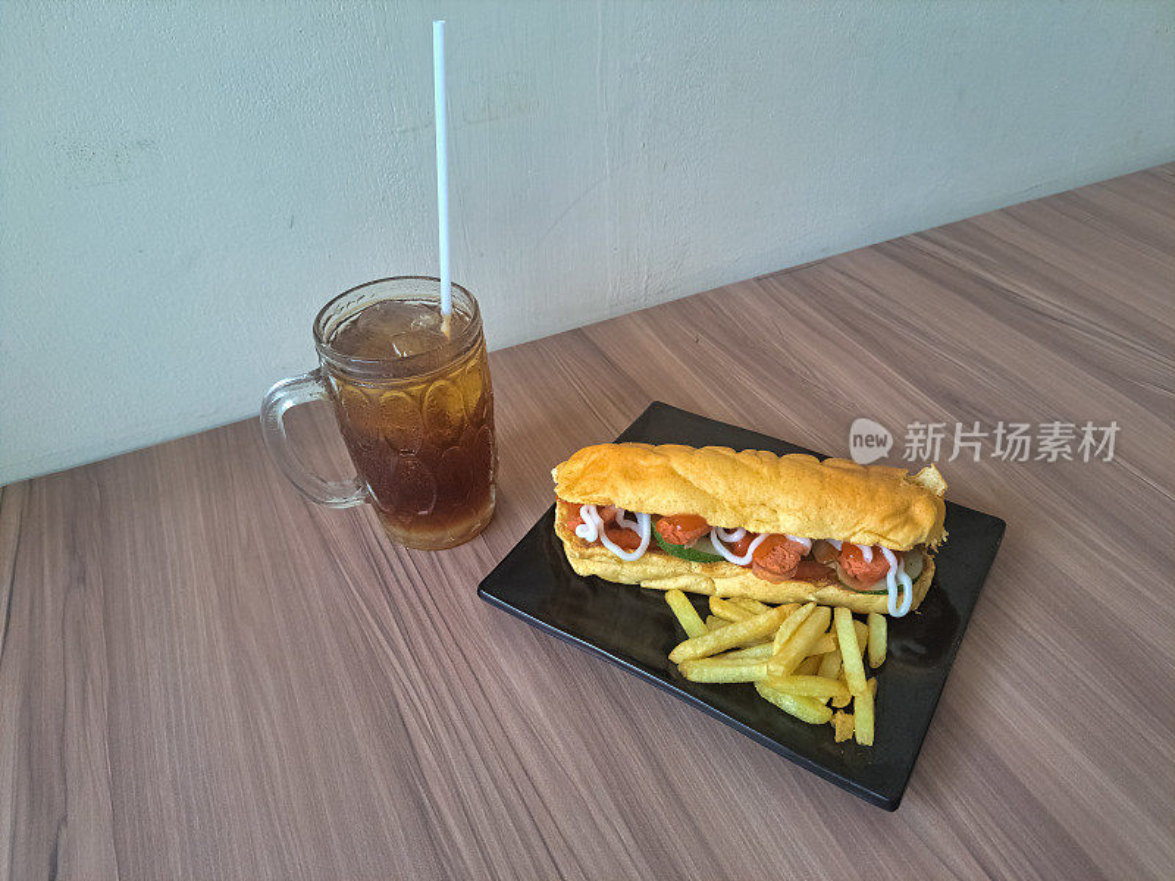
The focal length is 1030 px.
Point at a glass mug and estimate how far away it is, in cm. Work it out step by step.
Location: (400, 411)
Endpoints: (370, 282), (432, 549)
Size in the image = sqrt((432 - 370)**2 + (549 - 282)**2) = 274 px
Real size ~ 13.3 cm
Depth = focal length * real size / size in the image = 1030 * 13.3 / 274 = 50.0 cm
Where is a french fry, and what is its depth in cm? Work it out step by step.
Location: (729, 636)
Endpoints: (670, 657), (786, 613)
Size in the image = sqrt((786 - 670)**2 + (657 - 613)**2) = 124 px
Real size ~ 5.6 cm
Depth = focal length * real size / size in the image = 1030 * 5.6 / 124 = 46.5 cm
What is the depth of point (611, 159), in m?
0.649
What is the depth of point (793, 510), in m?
0.484
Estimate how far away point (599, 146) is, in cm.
63.9
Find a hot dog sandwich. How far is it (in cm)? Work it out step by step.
Location: (752, 523)
Endpoints: (555, 505), (940, 541)
Size in the image = sqrt((940 - 555)**2 + (541 - 505)**2) = 387 px
Real size ~ 18.6 cm
Depth = focal length * real size / size in the image = 1030 * 18.6 / 387 = 49.5 cm
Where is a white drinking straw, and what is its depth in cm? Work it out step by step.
Location: (441, 165)
Endpoints: (438, 24), (447, 332)
Size in the image = sqrt((447 - 438)**2 + (332 - 24)**2) = 308 px
Real size ~ 12.8 cm
Depth = focal length * real size / size in the image = 1030 * 12.8 / 308 = 42.8 cm
